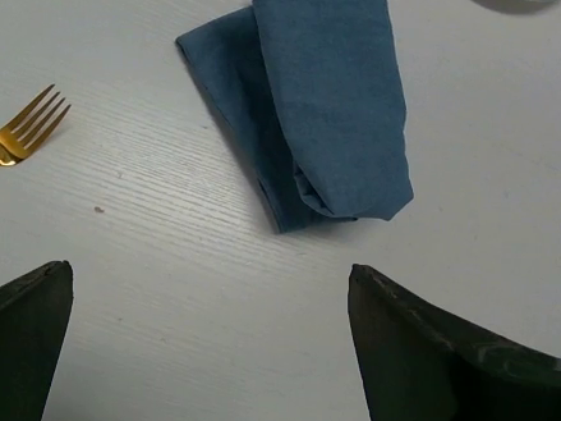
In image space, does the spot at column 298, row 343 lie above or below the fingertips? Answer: below
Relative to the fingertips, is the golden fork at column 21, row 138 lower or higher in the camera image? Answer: higher
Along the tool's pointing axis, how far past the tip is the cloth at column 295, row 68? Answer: ~202 millimetres
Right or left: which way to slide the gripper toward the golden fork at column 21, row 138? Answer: left
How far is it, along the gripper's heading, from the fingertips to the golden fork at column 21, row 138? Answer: ~182 millimetres
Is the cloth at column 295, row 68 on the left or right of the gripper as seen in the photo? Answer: right
